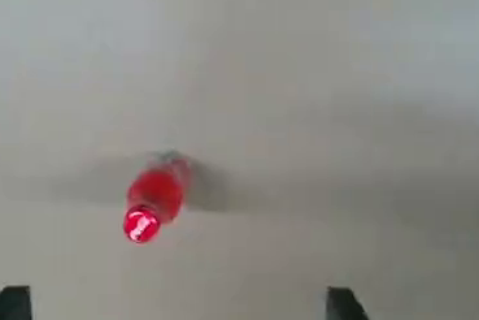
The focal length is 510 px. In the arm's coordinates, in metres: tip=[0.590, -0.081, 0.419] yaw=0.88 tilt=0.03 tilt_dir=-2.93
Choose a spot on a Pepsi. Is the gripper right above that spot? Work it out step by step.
Pepsi: at (155, 200)
Spot straight below the gripper: (215, 134)
Gap right in the image ≈ -0.048 m
Gap up in the image ≈ -0.039 m
Image right, in the arm's axes = (cos(yaw), sin(yaw)) = (cos(0.88), sin(0.88)) = (0.637, 0.771)
Image up, in the arm's axes = (-sin(yaw), cos(yaw)) = (-0.771, 0.637)
Move = gap right × image right + gap up × image up = -0.048 × (0.637, 0.771) + (-0.039) × (-0.771, 0.637) = (-0.001, -0.062) m
Goal = tip + move = (0.590, -0.081) + (-0.001, -0.062) = (0.589, -0.143) m
Distance to move = √((-0.001)² + (-0.062)²) = 0.062 m
Lined up (within 0.02 m)? 0.062 ≥ 0.02, so no
